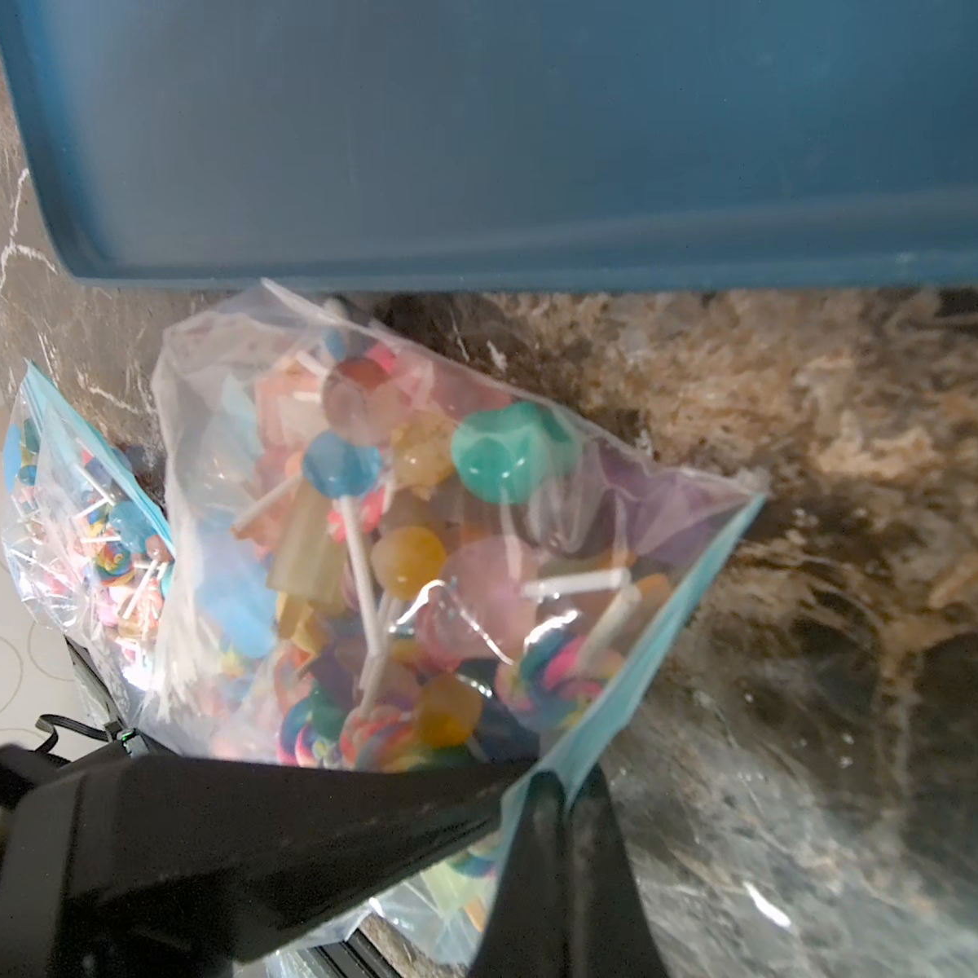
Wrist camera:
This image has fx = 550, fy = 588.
What's the approach distance from the fingertips to the candies at [407, 559]?
=> 1.3 inches
Distance the end effector must still advance to draw level with the teal rectangular tray at [634, 127]?
=> 1.3 inches
Should the jaws be shifted right to match up with the candies at [407, 559]? (Y/N)
=> N
From the hand camera, give the teal rectangular tray at [634, 127]'s vertical offset from the gripper centerline.
=> 3.8 inches up
The teal rectangular tray at [634, 127] sideways from the fingers: how far?
=> 0.4 inches to the right
